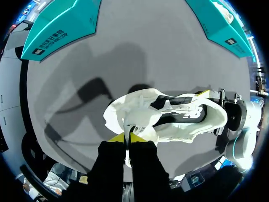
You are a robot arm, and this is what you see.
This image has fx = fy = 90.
I want to know how far point (x=168, y=129) is from the camera. Use centimetres.
Answer:
about 19.1 cm
camera distance: point (x=163, y=59) less than point (x=59, y=93)? True or false?
Answer:
true
Need depth of point (x=75, y=112) from the camera. Use centimetres.
Answer:
about 25.3 cm
What's the camera depth reading for point (x=109, y=80) in centimetres?
Answer:
about 23.0 cm
Say the depth of point (x=148, y=80). Use centimetres.
Answer:
about 22.3 cm
How much distance lies between point (x=163, y=59) and point (x=109, y=80), point to point in centimetres?
Answer:
about 15.9 cm
Could you estimate how far point (x=140, y=40) is from the camera in centimetres?
Answer:
about 20.8 cm
